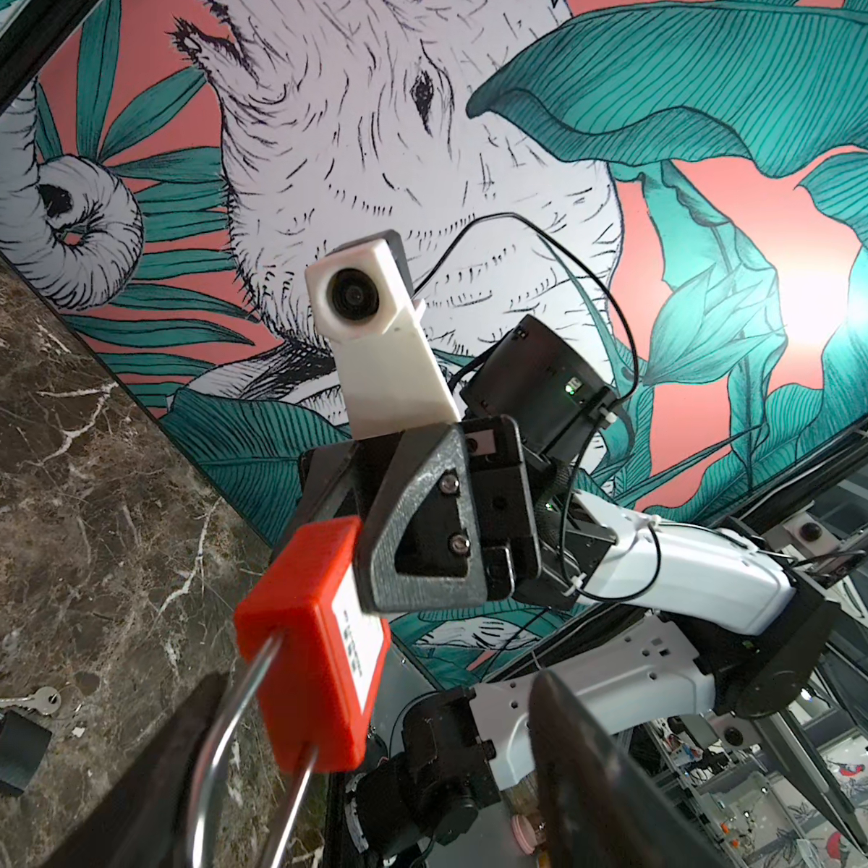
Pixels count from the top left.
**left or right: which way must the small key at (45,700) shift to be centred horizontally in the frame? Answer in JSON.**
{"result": "right"}

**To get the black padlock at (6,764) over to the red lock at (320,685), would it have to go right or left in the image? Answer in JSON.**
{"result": "right"}

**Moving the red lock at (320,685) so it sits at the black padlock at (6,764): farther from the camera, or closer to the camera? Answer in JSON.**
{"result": "farther"}

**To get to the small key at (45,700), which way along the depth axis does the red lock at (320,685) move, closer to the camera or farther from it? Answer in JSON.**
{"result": "farther"}

